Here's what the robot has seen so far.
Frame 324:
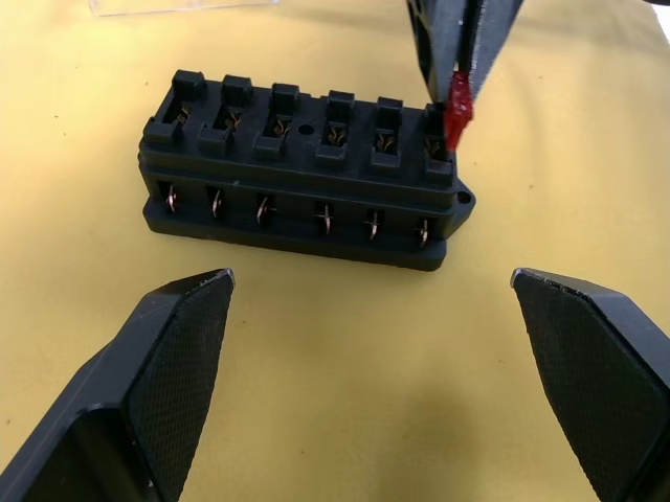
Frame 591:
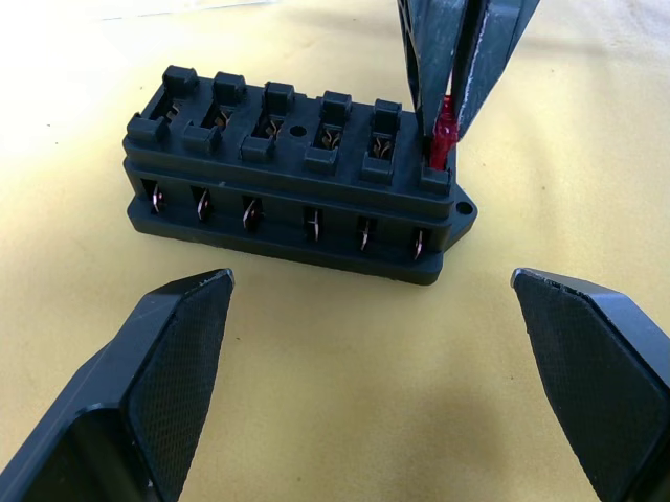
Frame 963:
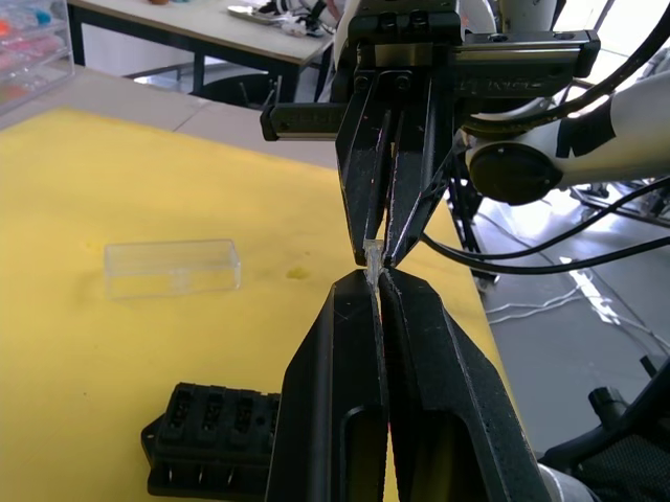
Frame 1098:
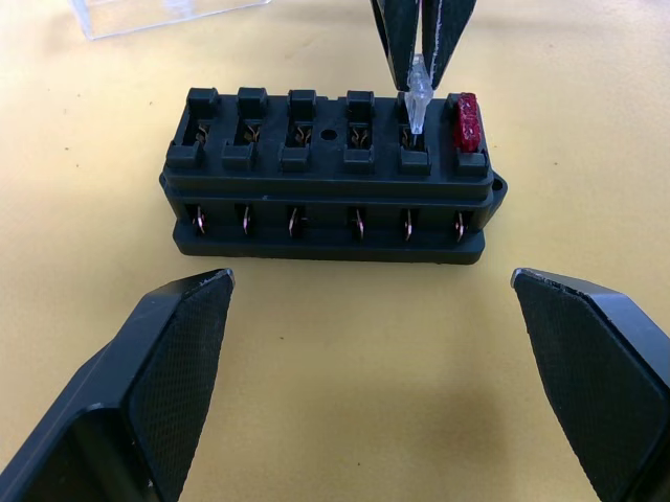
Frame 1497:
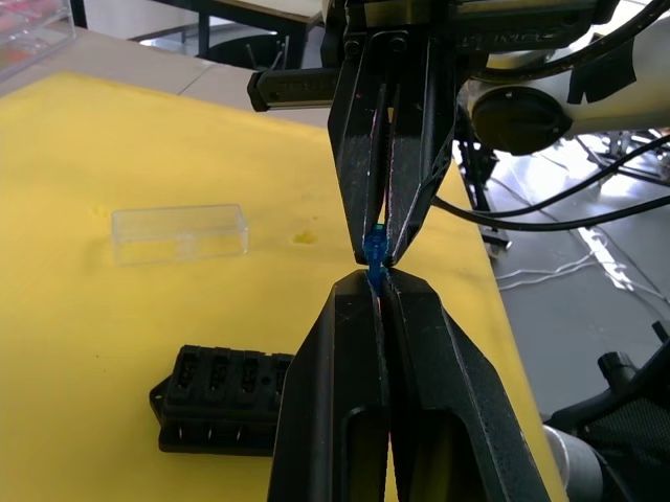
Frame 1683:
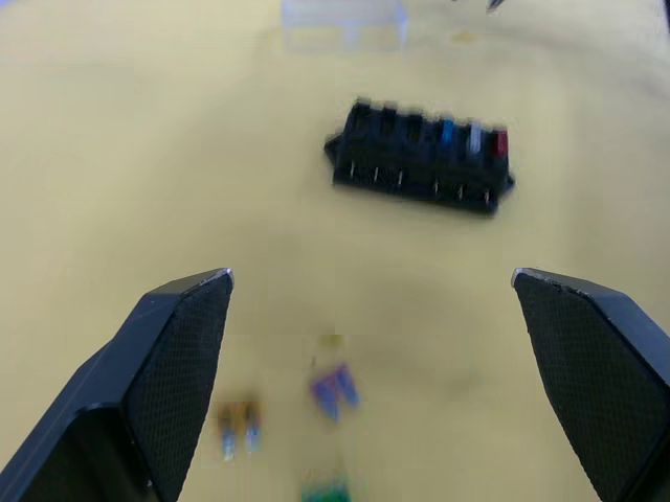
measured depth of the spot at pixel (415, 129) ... 22.3 cm
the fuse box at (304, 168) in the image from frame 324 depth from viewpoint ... 11.9 cm
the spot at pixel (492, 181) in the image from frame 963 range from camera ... 31.8 cm
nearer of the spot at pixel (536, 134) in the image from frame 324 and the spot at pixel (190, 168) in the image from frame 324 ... the spot at pixel (190, 168) in the image from frame 324
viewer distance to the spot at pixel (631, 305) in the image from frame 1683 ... 7.1 cm
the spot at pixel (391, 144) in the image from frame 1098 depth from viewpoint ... 12.1 cm
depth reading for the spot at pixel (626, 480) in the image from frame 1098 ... 6.3 cm
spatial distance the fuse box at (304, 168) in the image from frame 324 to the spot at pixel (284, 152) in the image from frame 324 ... 0.9 cm
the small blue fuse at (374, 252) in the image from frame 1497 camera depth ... 8.9 cm
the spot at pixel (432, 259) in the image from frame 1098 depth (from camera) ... 12.8 cm
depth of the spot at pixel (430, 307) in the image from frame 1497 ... 7.5 cm
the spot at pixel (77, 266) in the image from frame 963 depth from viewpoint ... 28.9 cm
